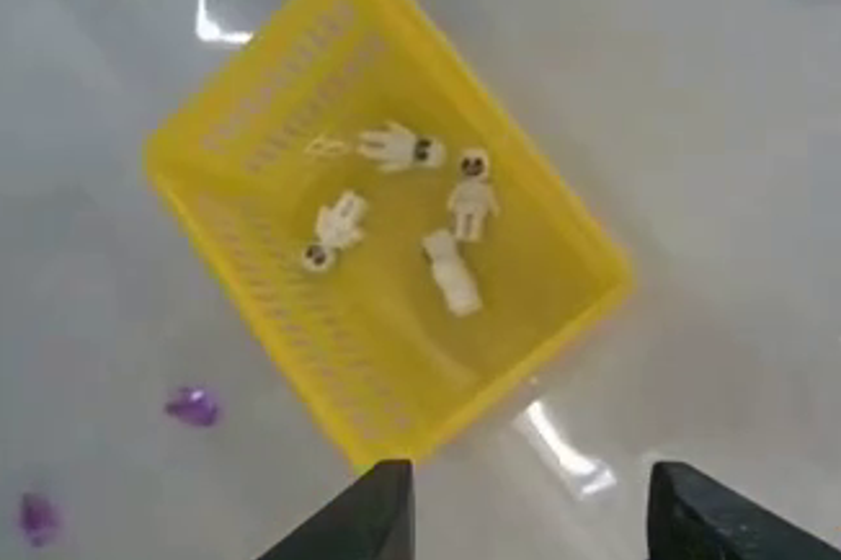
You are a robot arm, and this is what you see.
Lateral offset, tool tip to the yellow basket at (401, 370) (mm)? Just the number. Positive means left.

+39

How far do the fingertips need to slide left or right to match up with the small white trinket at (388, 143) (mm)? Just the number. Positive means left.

+43

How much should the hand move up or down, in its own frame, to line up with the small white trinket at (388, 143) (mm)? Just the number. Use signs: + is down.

-22

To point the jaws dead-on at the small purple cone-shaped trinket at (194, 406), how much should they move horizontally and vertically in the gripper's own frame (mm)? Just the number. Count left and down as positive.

+130, +87

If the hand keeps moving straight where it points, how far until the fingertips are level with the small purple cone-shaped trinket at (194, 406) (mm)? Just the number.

235

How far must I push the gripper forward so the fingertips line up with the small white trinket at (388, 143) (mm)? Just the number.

237

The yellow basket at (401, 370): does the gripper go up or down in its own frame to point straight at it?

down

